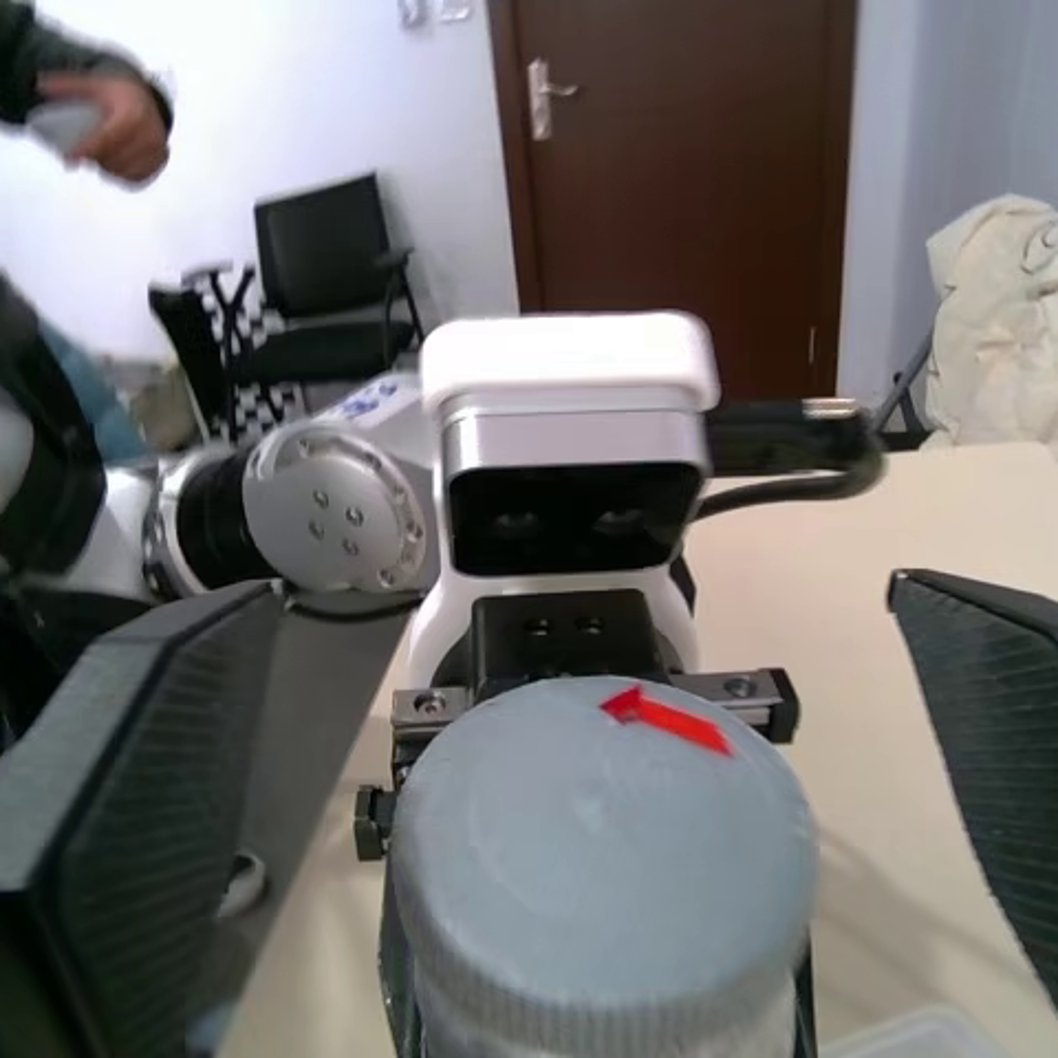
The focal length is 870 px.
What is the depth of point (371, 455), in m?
0.25
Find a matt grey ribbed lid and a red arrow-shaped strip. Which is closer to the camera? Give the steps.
Matt grey ribbed lid: pixel (605, 880), depth ≈ 8.3 cm
Red arrow-shaped strip: pixel (629, 706), depth ≈ 10.6 cm
Comparison: 8.3 < 10.6
Closer to the camera: matt grey ribbed lid
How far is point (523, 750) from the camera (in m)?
0.10
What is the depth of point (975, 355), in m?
1.16
